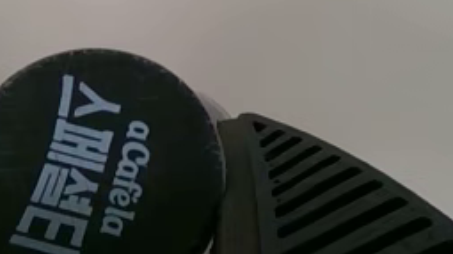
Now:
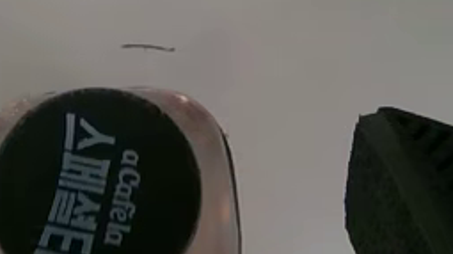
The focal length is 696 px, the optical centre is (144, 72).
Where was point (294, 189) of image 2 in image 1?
out of view
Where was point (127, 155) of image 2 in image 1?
moved
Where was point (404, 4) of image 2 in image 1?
out of view
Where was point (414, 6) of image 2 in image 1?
out of view
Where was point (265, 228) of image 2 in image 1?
out of view
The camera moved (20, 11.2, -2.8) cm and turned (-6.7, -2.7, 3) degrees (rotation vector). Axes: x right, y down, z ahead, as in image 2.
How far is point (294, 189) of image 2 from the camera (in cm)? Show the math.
In image 1: out of view, so can't triangulate
Estimated depth: about 28.9 cm
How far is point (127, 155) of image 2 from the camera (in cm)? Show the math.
In image 1: it moved, so can't triangulate
Estimated depth: about 12.6 cm
